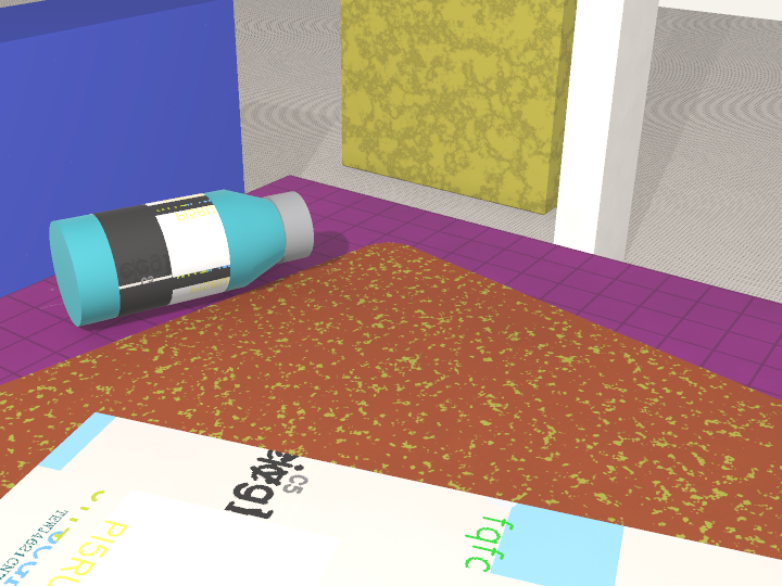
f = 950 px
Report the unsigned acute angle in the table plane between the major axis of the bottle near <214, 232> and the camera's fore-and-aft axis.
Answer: About 58°
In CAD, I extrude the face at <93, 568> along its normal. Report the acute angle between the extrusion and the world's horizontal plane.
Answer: About 90°
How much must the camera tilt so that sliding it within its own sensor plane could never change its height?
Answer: About 63°
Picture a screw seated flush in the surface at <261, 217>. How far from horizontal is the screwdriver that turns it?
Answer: About 41°
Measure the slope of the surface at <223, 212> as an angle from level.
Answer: About 33°
